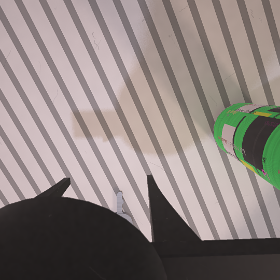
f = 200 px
Need depth of pixel 84,6 from the camera. Use cm. -> It's roughly 18.3 cm from the lens.
How far off is pixel 191,217 from whoever took this picture? Use cm. -> Approximately 23.0 cm.
What's the range from the camera to pixel 186,161? Use cm. -> I'd estimate 21.5 cm.
camera to pixel 164,55 distance pls
Use cm. -> The depth is 19.1 cm.
Next, the distance between pixel 191,217 and pixel 84,6. Use cm. -> It's about 24.1 cm.
